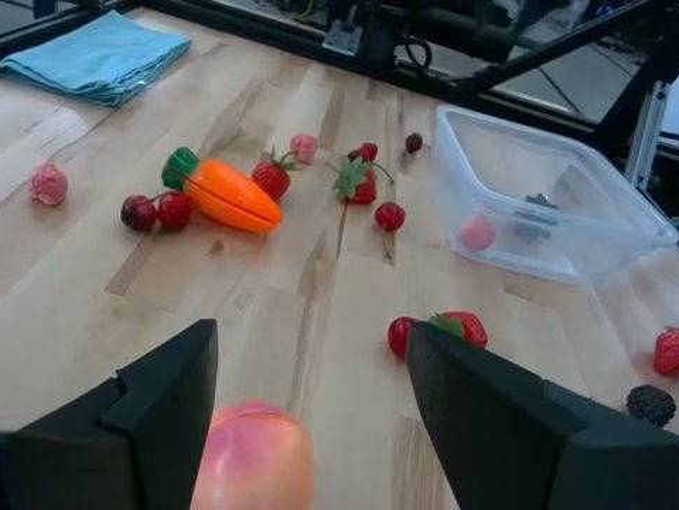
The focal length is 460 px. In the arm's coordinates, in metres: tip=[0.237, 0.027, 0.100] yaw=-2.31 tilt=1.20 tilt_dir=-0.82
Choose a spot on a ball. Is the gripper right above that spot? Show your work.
Ball: at (251, 454)
Spot straight below the gripper: (242, 502)
Error right in the picture ~ 0.002 m
Error up in the picture ~ 0.017 m
Picture right, in the arm's axes = (cos(yaw), sin(yaw)) = (cos(-2.31), sin(-2.31)) = (-0.674, -0.739)
Picture up, in the arm's axes = (-sin(yaw), cos(yaw)) = (0.739, -0.674)
Move = error right * picture right + error up * picture up = 0.002 * (-0.674, -0.739) + 0.017 * (0.739, -0.674) = (0.011, -0.013) m
New position = tip + move = (0.237, 0.027) + (0.011, -0.013) = (0.248, 0.014) m
Length of the move = sqrt(0.011**2 + (-0.013)**2) = 0.017 m
Lined up (within 0.02 m)? 0.017 < 0.02, so yes
